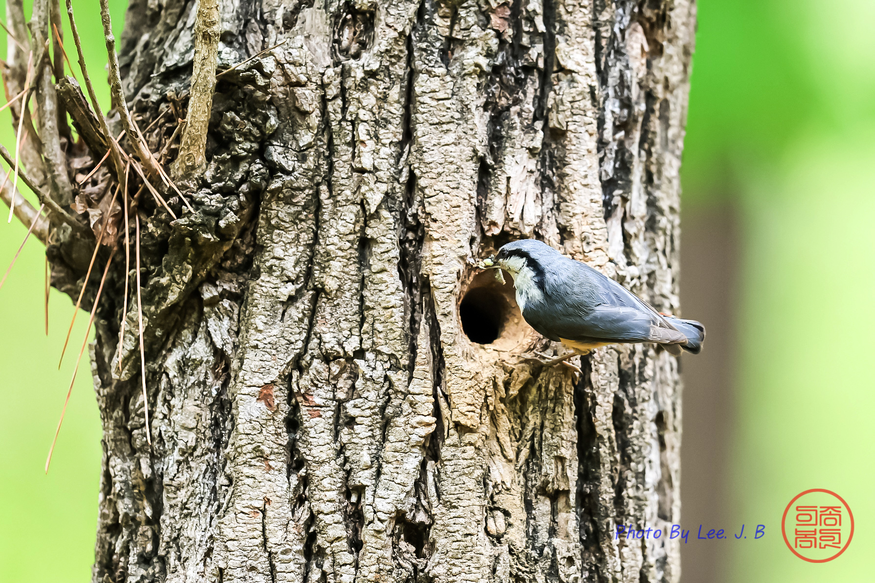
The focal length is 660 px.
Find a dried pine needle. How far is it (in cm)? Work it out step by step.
Position in the image: (141, 332)
Endpoints: (136, 214), (149, 444)
Apparent size = √((149 - 136)² + (444 - 214)²) = 230 px
Actual size ≈ 11.3 cm
Distance from the camera = focal length · actual size / apparent size = 660 · 11.3 / 230 = 32.4 cm
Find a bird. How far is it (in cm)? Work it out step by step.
Position in the image: (585, 303)
Endpoints: (484, 260), (697, 351)
Apparent size = √((697 - 484)² + (351 - 260)²) = 232 px
Actual size ≈ 12.4 cm
Distance from the camera = focal length · actual size / apparent size = 660 · 12.4 / 232 = 35.3 cm
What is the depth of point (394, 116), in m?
0.353
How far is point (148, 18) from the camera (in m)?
0.404
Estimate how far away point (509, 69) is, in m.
0.367
